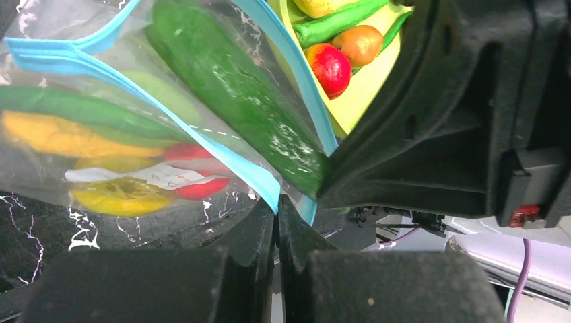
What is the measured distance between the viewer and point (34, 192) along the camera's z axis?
10.34 inches

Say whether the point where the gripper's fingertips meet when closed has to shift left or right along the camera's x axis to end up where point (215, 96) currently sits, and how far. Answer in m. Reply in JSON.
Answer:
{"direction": "left", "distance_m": 0.026}

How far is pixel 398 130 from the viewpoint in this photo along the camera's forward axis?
0.339 feet

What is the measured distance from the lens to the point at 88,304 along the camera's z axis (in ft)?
0.096

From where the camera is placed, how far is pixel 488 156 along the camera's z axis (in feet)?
0.313

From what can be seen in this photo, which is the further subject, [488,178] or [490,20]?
[488,178]

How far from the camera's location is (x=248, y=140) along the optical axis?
0.443 ft

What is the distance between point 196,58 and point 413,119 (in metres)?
0.088

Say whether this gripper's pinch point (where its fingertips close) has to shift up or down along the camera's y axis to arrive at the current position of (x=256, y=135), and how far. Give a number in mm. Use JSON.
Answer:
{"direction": "up", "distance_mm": 31}

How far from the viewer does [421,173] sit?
0.407 ft

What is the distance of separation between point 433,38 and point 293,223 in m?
0.069

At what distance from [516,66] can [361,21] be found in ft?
1.334

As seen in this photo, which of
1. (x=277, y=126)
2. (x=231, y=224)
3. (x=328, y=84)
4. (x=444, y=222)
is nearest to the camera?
(x=277, y=126)

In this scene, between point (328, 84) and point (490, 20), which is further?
point (328, 84)

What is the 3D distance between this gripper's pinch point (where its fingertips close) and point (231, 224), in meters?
0.262

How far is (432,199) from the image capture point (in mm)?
135

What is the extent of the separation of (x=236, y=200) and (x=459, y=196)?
298 mm

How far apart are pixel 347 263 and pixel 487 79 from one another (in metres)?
0.070

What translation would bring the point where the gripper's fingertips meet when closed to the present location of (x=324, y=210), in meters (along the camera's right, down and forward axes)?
(0.076, 0.061, 0.340)

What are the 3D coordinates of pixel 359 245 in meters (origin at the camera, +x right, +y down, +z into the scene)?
(0.150, 0.154, 0.553)

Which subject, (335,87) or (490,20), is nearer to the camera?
(490,20)

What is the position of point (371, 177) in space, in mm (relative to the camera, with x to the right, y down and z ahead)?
(43, 6, 137)

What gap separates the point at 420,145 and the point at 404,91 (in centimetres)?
2.5

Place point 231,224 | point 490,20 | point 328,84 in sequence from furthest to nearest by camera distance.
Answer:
point 231,224 → point 328,84 → point 490,20

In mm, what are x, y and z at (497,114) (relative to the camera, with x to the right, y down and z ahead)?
(60, -14, 80)

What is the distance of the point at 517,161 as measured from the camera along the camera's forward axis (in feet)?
0.295

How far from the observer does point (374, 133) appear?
0.390 ft
